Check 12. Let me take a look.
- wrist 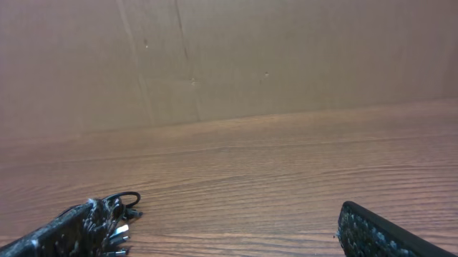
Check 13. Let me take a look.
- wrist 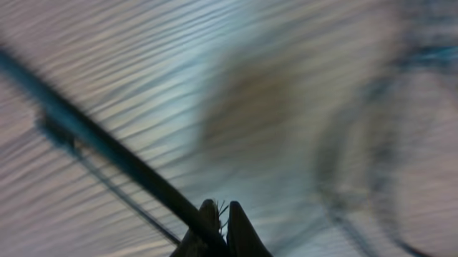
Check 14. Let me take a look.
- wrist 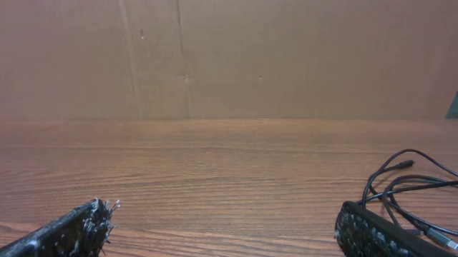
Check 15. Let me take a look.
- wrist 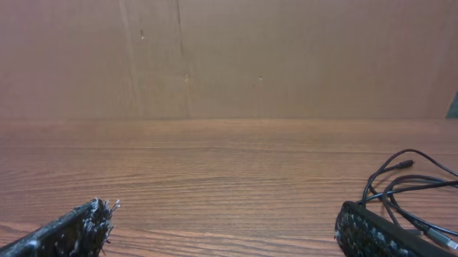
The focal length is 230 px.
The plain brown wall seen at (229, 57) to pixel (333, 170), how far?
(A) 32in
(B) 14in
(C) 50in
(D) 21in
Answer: B
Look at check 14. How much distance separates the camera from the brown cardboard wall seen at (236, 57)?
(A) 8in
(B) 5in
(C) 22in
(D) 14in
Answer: C
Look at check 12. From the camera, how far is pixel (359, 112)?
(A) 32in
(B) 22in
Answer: B
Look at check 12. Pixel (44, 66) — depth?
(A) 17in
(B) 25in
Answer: B
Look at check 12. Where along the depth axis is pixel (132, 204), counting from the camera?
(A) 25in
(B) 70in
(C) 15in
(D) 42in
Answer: C
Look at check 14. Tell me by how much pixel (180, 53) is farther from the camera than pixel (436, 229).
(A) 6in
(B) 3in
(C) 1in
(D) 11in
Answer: D
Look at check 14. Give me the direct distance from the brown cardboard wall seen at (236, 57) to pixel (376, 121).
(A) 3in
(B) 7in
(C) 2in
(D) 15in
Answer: D
